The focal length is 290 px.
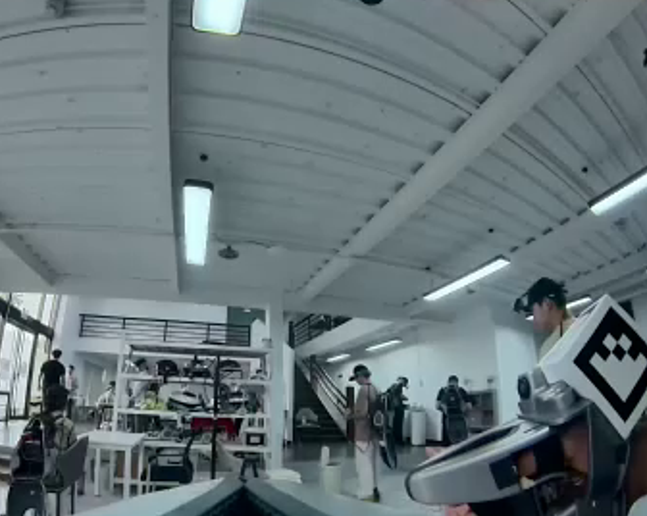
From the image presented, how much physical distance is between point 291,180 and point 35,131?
6.568 feet

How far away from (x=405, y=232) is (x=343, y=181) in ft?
3.490

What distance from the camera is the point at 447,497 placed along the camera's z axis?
0.468 ft

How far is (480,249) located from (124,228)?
4.081 meters

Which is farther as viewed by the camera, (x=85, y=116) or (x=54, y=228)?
(x=54, y=228)

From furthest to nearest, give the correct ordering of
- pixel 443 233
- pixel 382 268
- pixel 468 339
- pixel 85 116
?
pixel 468 339, pixel 382 268, pixel 443 233, pixel 85 116

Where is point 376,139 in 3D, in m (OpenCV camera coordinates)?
(0.400, -0.858, 2.197)

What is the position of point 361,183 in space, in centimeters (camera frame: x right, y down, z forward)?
(32.6, -63.0, 260.3)

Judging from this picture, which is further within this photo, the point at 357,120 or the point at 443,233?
the point at 443,233

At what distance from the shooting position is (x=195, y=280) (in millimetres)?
3892

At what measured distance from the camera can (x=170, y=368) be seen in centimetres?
296.2

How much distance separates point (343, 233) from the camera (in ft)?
10.663

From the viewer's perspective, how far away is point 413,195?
8.230ft

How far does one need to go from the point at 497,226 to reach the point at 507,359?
2810 mm

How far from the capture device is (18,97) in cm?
117.6

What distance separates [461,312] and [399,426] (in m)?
2.441

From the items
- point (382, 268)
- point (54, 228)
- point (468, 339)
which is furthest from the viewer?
point (468, 339)

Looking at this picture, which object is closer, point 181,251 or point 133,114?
point 133,114

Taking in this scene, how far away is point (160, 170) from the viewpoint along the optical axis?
6.244 feet

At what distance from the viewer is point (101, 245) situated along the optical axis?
2.809 m

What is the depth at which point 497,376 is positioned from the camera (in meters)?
4.529

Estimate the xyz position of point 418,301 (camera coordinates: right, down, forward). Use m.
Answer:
(1.667, 0.701, 5.153)

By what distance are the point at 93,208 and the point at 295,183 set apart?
192.6 cm
